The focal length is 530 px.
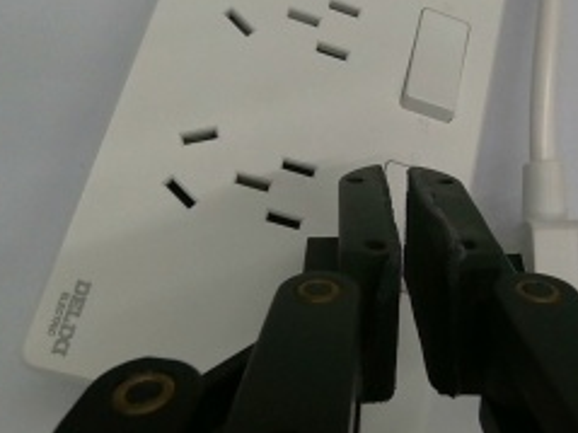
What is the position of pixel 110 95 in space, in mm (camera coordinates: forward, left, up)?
(146, 47, 32)

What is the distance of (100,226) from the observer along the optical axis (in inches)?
4.54

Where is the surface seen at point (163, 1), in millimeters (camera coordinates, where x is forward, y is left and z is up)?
(127, 29, 51)

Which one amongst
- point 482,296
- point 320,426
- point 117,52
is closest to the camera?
point 320,426

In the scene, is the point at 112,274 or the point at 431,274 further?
the point at 112,274

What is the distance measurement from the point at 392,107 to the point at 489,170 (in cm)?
4.0

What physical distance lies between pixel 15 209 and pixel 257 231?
0.06 meters

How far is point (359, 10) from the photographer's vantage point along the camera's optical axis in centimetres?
13.1

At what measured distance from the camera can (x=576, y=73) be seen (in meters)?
0.16

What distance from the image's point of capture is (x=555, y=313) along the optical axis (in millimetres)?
65

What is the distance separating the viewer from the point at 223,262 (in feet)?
0.38

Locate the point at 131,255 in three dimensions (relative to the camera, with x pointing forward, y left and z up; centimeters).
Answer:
(11.5, 3.2, -0.8)

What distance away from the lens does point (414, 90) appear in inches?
4.97

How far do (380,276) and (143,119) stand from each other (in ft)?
0.23

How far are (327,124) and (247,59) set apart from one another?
2.4cm

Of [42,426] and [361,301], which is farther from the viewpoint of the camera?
[42,426]

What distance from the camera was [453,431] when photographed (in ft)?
0.45

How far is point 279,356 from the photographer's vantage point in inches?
2.46

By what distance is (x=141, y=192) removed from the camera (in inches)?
4.62

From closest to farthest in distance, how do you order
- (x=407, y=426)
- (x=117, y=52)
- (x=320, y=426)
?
1. (x=320, y=426)
2. (x=407, y=426)
3. (x=117, y=52)

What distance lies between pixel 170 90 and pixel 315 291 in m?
0.07

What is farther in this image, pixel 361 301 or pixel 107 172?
pixel 107 172

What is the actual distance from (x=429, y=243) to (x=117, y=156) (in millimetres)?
71
